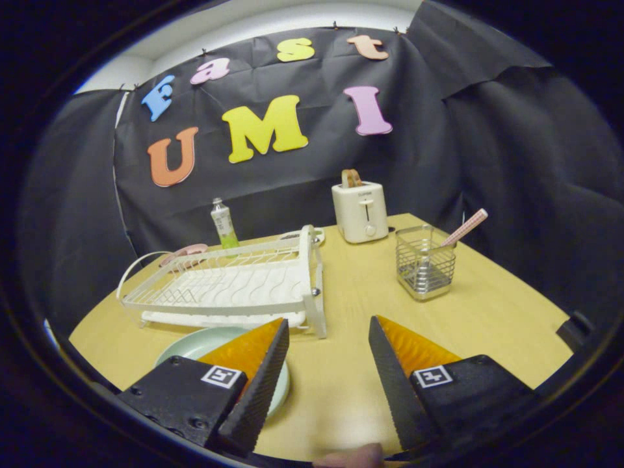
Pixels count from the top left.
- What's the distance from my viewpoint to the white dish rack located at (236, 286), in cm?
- Close to 42.2 centimetres.
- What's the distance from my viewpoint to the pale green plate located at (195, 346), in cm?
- Close to 23.0 centimetres.
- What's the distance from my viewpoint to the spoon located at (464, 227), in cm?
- Close to 24.1 centimetres.
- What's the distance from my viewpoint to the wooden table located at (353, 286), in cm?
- Close to 36.8 centimetres.
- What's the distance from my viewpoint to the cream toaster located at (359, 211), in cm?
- Close to 53.2 centimetres.
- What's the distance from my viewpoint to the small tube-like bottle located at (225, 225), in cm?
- Close to 63.8 centimetres.
